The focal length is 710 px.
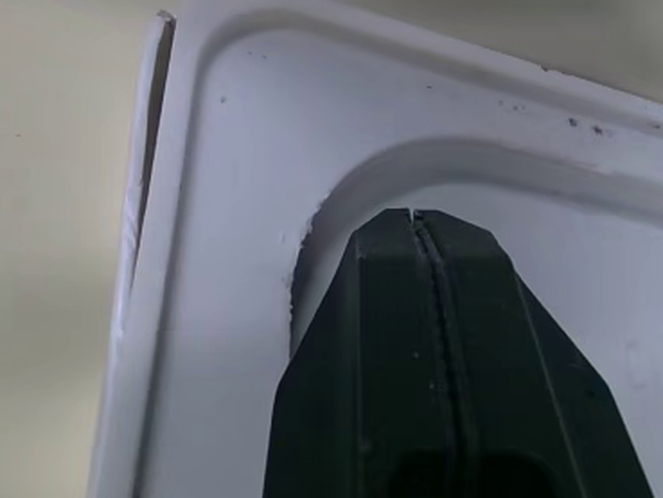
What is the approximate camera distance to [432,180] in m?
0.111

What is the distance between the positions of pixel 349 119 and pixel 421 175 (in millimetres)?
14

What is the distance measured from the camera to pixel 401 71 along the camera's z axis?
113 mm

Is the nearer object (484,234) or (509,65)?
(484,234)

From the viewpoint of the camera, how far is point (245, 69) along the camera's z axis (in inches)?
4.03

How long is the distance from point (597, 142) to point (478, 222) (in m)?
0.027

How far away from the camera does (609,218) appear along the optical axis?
12.1 cm

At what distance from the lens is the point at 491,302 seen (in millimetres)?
70

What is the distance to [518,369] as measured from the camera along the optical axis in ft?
0.212

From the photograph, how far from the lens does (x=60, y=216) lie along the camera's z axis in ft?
0.355

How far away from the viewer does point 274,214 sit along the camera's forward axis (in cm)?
9.7

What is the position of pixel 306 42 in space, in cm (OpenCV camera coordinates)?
(-0.4, -3.2, 10.9)

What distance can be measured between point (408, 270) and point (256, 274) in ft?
0.086

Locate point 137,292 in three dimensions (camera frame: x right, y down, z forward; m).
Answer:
(-0.023, 0.005, 0.087)

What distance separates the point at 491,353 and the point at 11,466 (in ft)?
0.218

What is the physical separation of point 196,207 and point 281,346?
0.069ft

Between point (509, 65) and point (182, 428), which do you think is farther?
point (509, 65)

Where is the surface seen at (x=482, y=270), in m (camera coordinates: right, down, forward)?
(0.016, 0.002, 0.074)

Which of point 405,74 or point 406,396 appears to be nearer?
point 406,396

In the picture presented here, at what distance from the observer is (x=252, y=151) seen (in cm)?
9.9

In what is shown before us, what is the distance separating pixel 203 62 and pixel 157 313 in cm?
3.6
